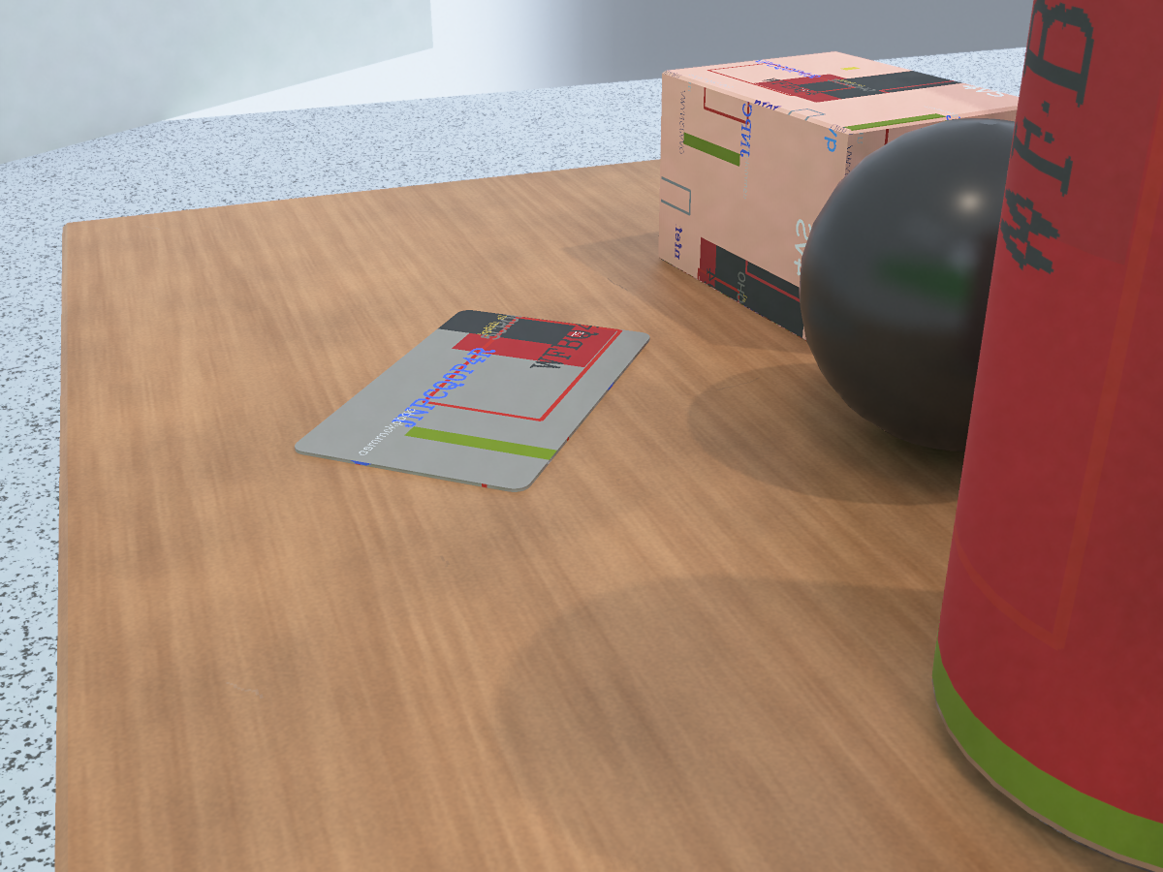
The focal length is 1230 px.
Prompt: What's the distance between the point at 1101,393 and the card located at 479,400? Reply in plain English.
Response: Approximately 0.167 meters.

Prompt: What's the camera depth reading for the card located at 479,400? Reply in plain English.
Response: The card located at 479,400 sits about 0.280 meters away.

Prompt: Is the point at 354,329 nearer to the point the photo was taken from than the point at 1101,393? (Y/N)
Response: N

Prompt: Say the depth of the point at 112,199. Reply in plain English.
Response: The point at 112,199 sits about 3.517 meters away.

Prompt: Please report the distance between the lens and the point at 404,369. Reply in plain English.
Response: Depth: 0.296 meters.

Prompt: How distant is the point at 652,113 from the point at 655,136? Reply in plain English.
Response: That's roughly 0.335 meters.

